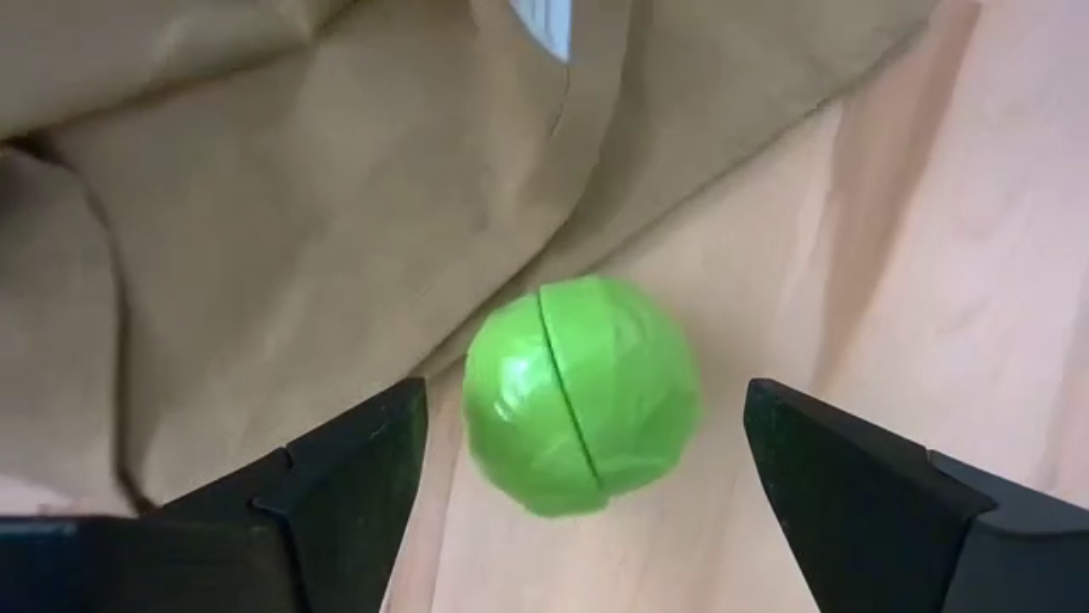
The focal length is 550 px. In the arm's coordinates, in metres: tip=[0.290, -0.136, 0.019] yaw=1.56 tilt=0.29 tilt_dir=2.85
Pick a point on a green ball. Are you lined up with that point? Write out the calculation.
Green ball: at (581, 395)
Where the gripper would land: (598, 407)
Gap right in the image ≈ -0.004 m
Gap up in the image ≈ 0.004 m
Image right, in the arm's axes = (cos(yaw), sin(yaw)) = (cos(1.56), sin(1.56)) = (0.011, 1.000)
Image up, in the arm's axes = (-sin(yaw), cos(yaw)) = (-1.000, 0.011)
Move = gap right × image right + gap up × image up = -0.004 × (0.011, 1.000) + 0.004 × (-1.000, 0.011) = (-0.004, -0.004) m
New position = tip + move = (0.290, -0.136) + (-0.004, -0.004) = (0.286, -0.140) m
Length of the move = √((-0.004)² + (-0.004)²) = 0.006 m
Lined up (within 0.02 m)? 0.006 < 0.02, so yes
